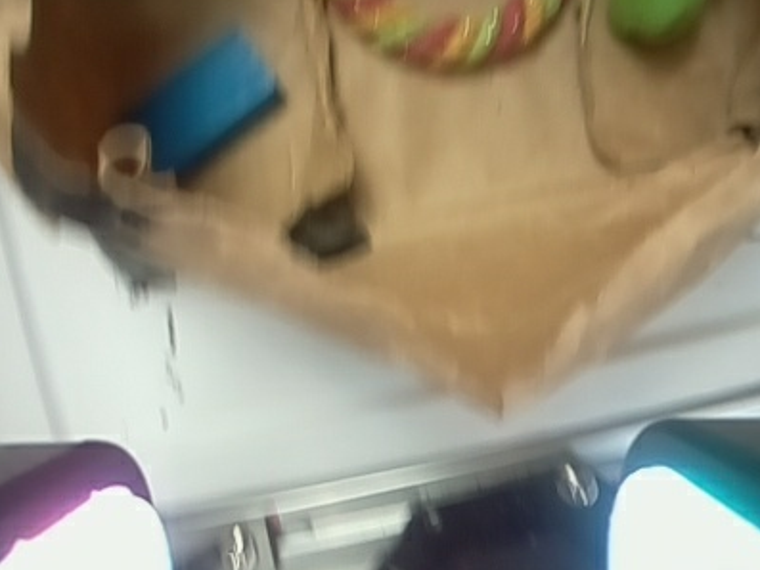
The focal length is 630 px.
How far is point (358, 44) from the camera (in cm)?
28.8
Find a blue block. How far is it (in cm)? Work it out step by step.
Location: (219, 96)
Edges: (153, 147), (263, 60)
Apparent size = √((263 - 153)² + (147 - 60)²) = 140 px
Real size ≈ 6.1 cm
Depth = focal length × real size / apparent size = 630 × 6.1 / 140 = 27.4 cm
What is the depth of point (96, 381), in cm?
28.8
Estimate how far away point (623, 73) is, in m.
0.28
